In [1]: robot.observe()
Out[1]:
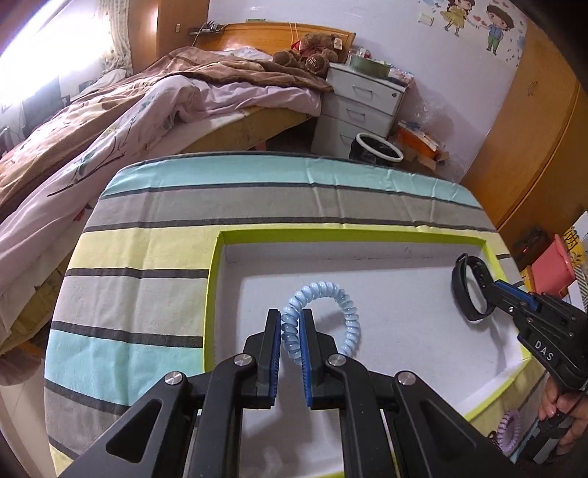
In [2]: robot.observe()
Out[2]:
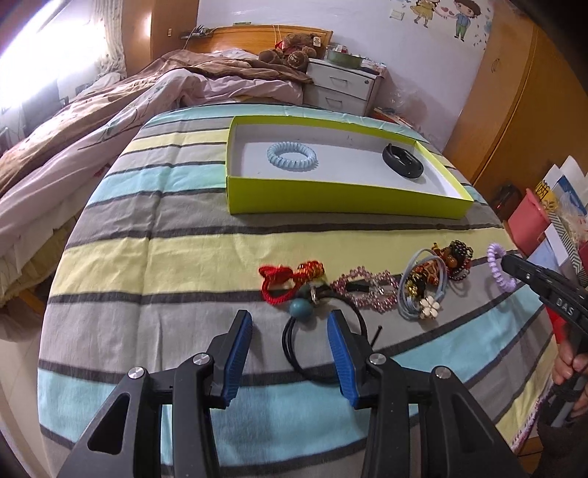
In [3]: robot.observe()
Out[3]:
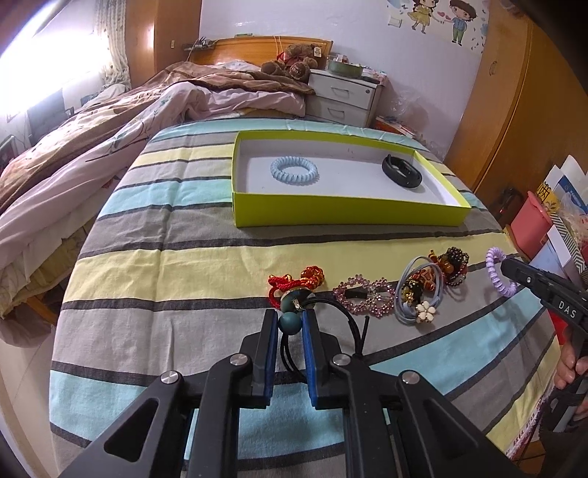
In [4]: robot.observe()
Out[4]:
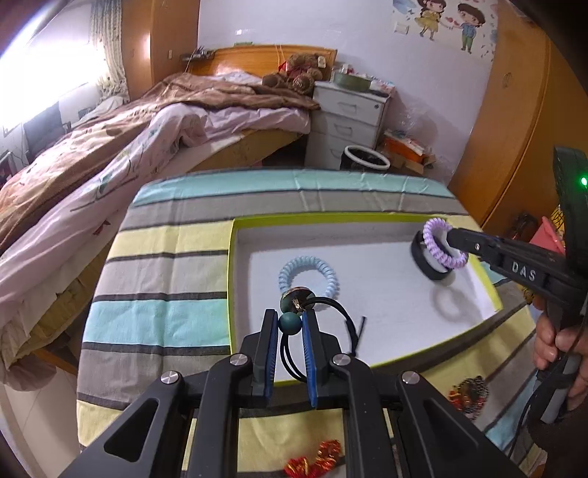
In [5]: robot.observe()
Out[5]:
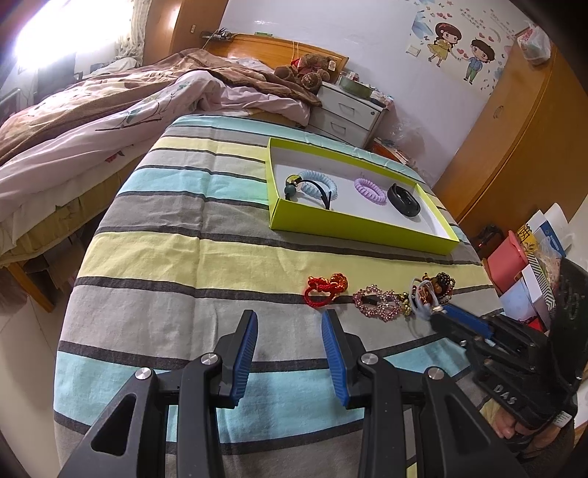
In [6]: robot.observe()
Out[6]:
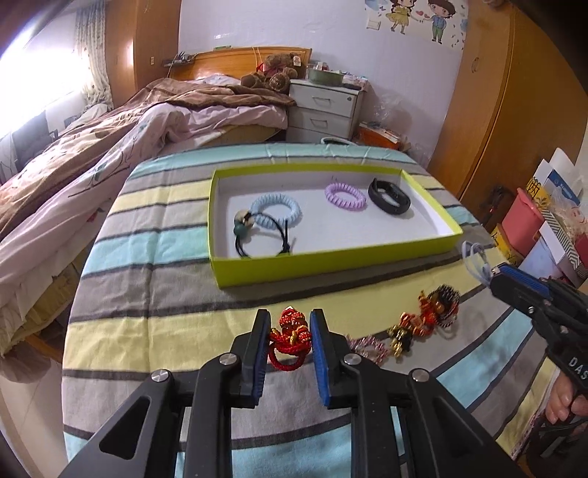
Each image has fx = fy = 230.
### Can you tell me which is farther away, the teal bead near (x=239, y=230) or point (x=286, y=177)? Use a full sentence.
Between the teal bead near (x=239, y=230) and point (x=286, y=177), the one lying at greater depth is point (x=286, y=177).

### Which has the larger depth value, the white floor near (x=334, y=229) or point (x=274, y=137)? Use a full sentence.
As for the white floor near (x=334, y=229) and point (x=274, y=137), the farther away is point (x=274, y=137).

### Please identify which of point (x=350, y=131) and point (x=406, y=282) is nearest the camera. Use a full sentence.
In the depth comparison of point (x=350, y=131) and point (x=406, y=282), the closer one is point (x=406, y=282).

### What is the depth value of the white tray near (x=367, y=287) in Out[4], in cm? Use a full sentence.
The white tray near (x=367, y=287) in Out[4] is at a depth of 21.2 cm.

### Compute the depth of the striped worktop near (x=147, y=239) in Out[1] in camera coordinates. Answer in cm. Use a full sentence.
From where the picture was taken, the striped worktop near (x=147, y=239) in Out[1] is about 16.6 cm away.

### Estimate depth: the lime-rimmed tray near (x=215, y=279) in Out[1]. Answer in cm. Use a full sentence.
The distance from the camera to the lime-rimmed tray near (x=215, y=279) in Out[1] is 12.8 cm.

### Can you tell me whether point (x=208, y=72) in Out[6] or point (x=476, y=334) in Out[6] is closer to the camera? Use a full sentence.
Comparing point (x=208, y=72) in Out[6] with point (x=476, y=334) in Out[6], the nearer to the camera is point (x=476, y=334) in Out[6].

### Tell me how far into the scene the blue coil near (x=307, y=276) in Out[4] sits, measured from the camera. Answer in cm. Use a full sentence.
Seen from the camera, the blue coil near (x=307, y=276) in Out[4] lies at a depth of 21.4 cm.

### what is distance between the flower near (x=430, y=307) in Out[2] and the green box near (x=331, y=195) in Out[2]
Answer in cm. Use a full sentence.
The segment joining the flower near (x=430, y=307) in Out[2] and the green box near (x=331, y=195) in Out[2] has a length of 11.3 cm.

